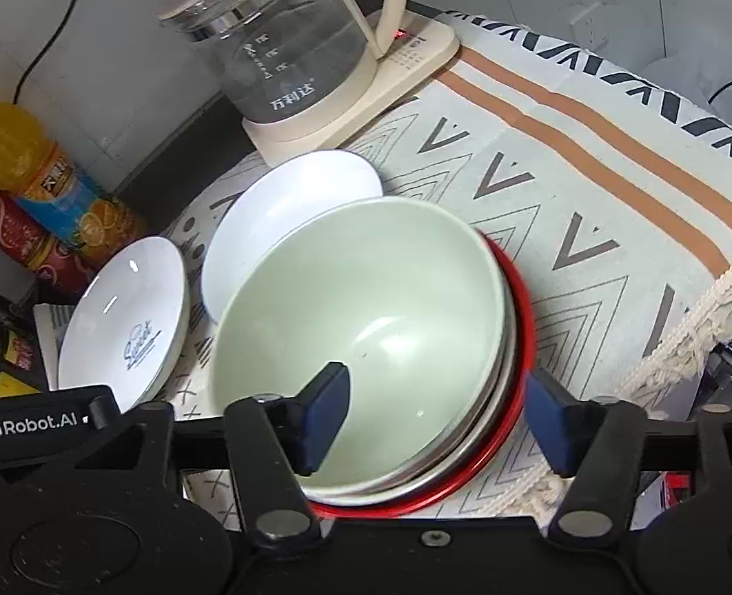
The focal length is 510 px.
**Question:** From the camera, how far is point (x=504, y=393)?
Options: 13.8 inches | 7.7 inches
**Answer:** 7.7 inches

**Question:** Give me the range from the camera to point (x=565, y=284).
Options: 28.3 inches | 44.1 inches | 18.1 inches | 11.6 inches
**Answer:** 11.6 inches

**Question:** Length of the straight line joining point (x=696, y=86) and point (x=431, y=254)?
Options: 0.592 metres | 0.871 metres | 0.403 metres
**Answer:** 0.871 metres

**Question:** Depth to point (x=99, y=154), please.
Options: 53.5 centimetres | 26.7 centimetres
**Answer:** 53.5 centimetres

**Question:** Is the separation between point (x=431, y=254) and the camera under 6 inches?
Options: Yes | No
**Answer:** No

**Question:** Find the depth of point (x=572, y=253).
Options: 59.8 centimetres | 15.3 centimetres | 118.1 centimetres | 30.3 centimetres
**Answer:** 30.3 centimetres

